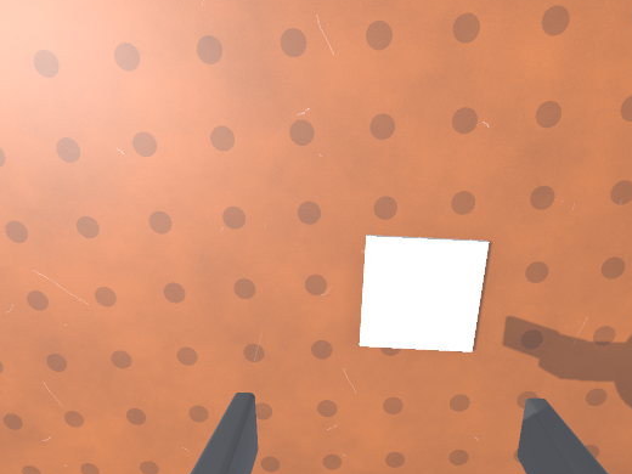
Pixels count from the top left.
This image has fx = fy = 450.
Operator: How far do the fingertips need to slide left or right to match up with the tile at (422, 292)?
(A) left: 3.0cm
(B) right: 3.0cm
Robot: (B)
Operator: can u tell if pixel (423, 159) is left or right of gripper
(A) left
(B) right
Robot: (B)
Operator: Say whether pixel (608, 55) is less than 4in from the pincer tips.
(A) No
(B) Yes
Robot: (A)
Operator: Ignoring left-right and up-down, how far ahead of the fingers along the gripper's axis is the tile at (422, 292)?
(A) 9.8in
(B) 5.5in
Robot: (B)
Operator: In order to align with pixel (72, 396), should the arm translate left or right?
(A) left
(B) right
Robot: (A)
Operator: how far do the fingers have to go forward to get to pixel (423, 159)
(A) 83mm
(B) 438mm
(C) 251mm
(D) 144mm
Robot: (D)
